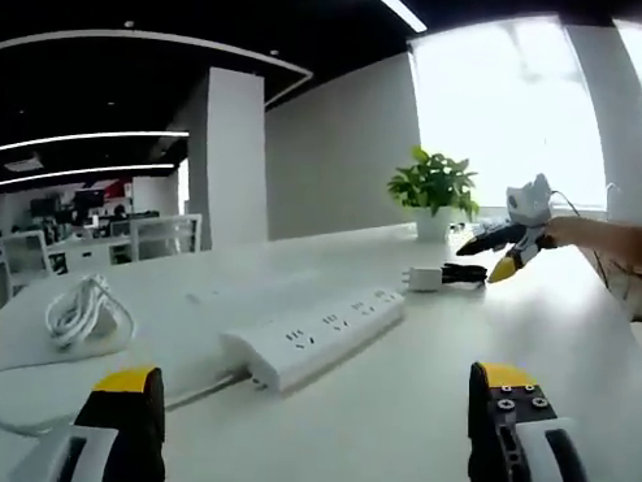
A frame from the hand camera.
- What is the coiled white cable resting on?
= The white table
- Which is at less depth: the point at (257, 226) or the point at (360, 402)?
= point at (360, 402)
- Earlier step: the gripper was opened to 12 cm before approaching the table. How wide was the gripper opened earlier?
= It was opened to 12 cm.
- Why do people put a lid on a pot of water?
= A lid traps heat, so the water boils faster.
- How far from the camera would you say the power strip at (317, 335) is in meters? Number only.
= 0.23
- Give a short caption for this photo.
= Robot gripper at a white office table
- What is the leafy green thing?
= A potted plant
